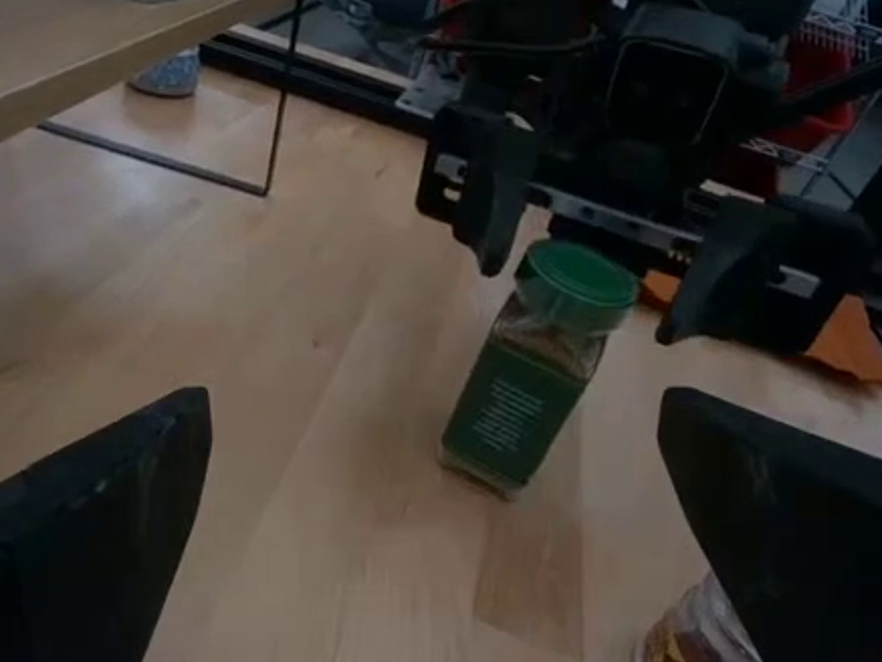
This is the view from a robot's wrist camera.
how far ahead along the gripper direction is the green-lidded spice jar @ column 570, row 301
12.5 centimetres in the pointing direction.

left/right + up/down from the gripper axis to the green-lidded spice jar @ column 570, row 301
Move the gripper 5.8 centimetres right and 2.3 centimetres down.

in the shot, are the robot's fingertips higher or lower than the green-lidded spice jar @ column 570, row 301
The robot's fingertips are lower in the shot.

